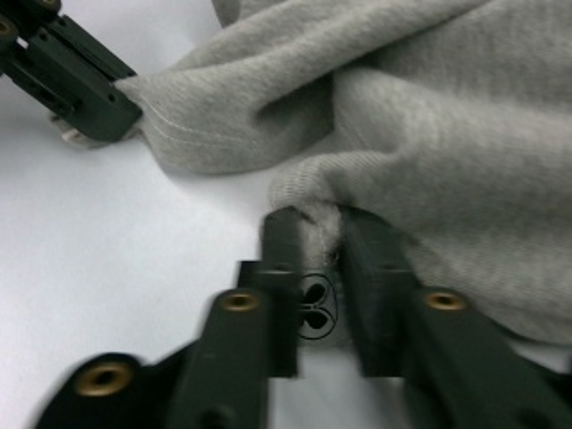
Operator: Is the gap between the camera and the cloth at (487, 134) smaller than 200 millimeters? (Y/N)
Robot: Y
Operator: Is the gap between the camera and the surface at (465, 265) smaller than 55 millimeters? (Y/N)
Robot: N
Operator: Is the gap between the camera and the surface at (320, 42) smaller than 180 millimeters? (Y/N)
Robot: Y
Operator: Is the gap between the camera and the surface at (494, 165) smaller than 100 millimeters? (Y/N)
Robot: Y
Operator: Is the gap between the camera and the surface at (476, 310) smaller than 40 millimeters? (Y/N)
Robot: N
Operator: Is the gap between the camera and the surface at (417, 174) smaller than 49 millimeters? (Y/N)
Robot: N
